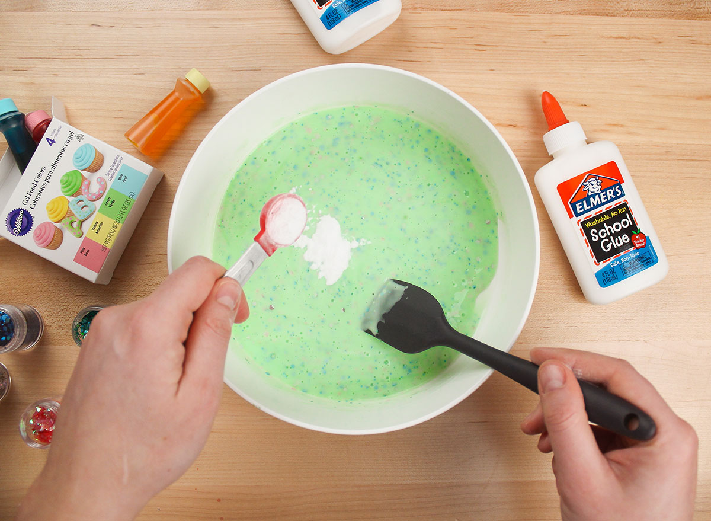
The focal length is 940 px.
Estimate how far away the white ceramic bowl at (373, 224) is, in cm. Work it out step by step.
Edge pixels: (167, 247), (539, 247)
Actual size ≈ 22.0 cm
Size in the image = 539 - 167 = 372 px
Distance from the camera = focal length × actual size / size in the image = 940 × 22.0 / 372 = 55.6 cm
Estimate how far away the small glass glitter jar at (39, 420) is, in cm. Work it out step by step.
Edge pixels: (46, 398), (33, 447)
Actual size ≈ 3.1 cm
Size in the image = √((46 - 33)² + (447 - 398)²) = 51 px
Distance from the camera = focal length × actual size / size in the image = 940 × 3.1 / 51 = 57.1 cm
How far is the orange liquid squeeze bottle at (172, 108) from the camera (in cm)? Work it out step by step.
Edge pixels: (206, 79), (138, 149)
Actual size ≈ 5.9 cm
Size in the image = √((206 - 138)² + (149 - 79)²) = 98 px
Distance from the camera = focal length × actual size / size in the image = 940 × 5.9 / 98 = 56.6 cm
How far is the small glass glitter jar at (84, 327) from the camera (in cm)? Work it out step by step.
Edge pixels: (101, 306), (76, 345)
Actual size ≈ 2.8 cm
Size in the image = √((101 - 76)² + (345 - 306)²) = 46 px
Distance from the camera = focal length × actual size / size in the image = 940 × 2.8 / 46 = 57.2 cm
